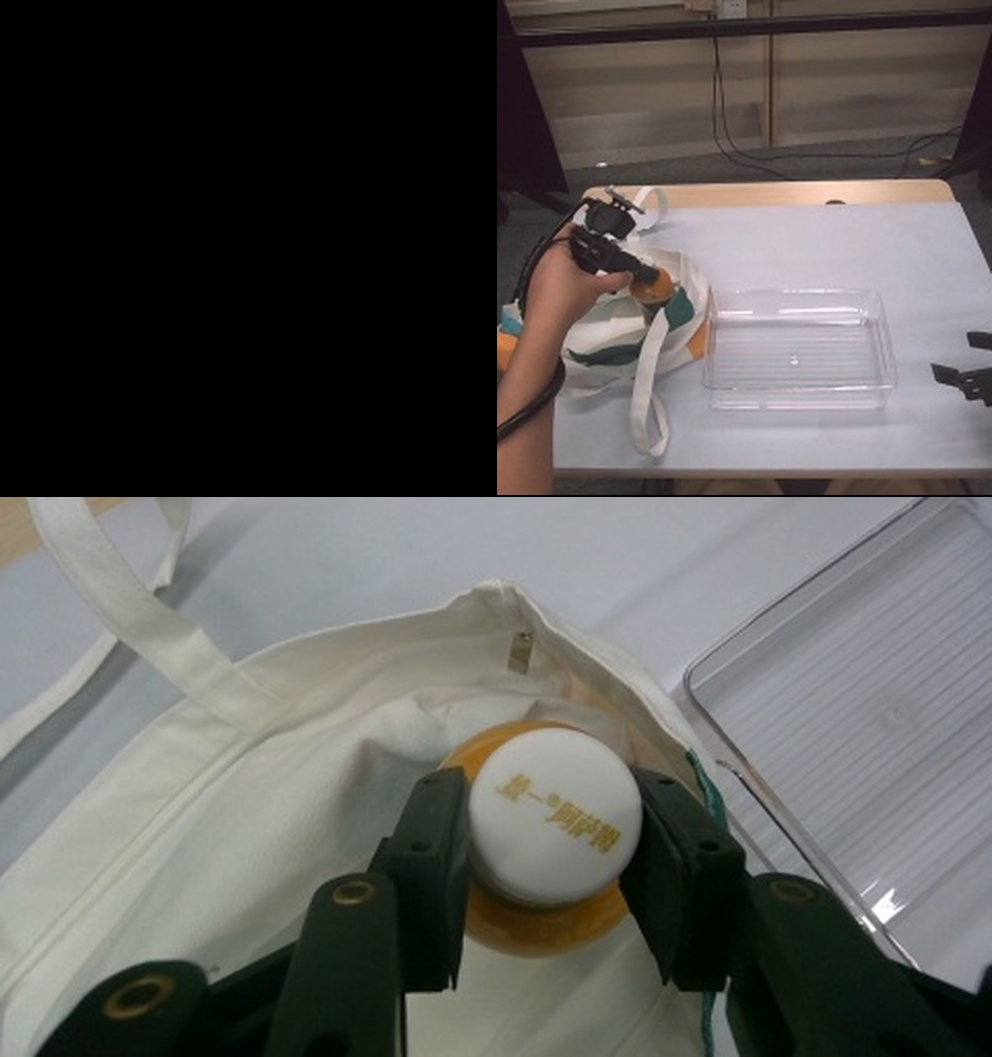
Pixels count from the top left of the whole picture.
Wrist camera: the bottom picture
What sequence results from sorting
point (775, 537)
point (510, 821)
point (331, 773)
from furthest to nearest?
point (775, 537) → point (331, 773) → point (510, 821)

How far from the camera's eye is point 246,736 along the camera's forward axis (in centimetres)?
21.2

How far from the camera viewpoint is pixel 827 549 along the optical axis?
0.927 ft

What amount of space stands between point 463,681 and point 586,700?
48 mm

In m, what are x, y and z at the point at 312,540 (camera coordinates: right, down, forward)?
(-0.099, -0.129, 0.275)

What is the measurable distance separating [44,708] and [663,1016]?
32.7 centimetres

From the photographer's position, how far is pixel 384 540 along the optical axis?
277 mm

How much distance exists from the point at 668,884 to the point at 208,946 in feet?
0.459

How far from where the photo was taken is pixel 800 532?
0.284 meters

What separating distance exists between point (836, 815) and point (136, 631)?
315mm

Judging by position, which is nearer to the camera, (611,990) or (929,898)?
(611,990)

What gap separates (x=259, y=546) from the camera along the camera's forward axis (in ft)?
0.897

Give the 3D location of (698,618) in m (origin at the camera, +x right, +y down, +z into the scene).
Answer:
(0.110, -0.085, 0.272)

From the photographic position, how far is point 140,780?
209 millimetres

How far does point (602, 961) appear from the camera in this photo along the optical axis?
22.5 cm

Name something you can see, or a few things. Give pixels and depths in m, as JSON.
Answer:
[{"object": "cream tote bag", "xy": [236, 804], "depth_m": 0.172}, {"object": "orange bottle", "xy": [555, 815], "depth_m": 0.090}]

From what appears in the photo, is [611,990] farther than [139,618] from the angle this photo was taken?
Yes

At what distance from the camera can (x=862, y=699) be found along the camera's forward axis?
0.870 feet
